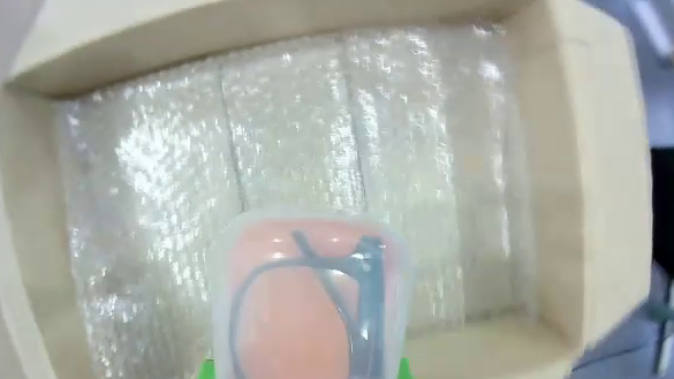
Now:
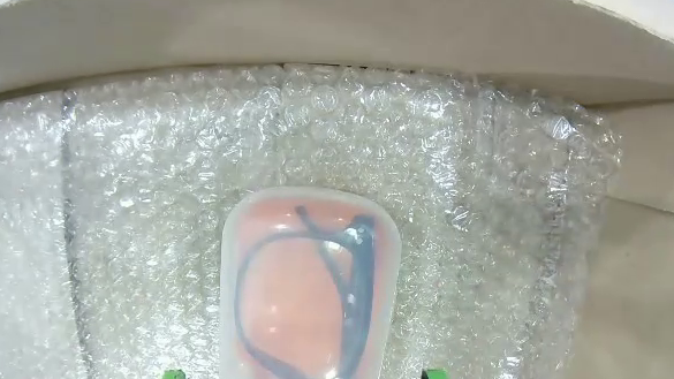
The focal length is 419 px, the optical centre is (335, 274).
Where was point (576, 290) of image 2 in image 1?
[518, 109]
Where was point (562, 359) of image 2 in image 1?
[525, 146]
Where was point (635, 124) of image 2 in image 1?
[519, 24]
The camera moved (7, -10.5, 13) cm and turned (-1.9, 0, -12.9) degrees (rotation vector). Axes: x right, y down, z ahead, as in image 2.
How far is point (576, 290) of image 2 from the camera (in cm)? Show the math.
Same point in image 1: (518, 109)
Lens distortion: too large to triangulate
Depth by eye ≈ 14.3 cm
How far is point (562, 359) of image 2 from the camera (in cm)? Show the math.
Same point in image 1: (525, 146)
Lens distortion: too large to triangulate
Depth by eye ≈ 14.9 cm
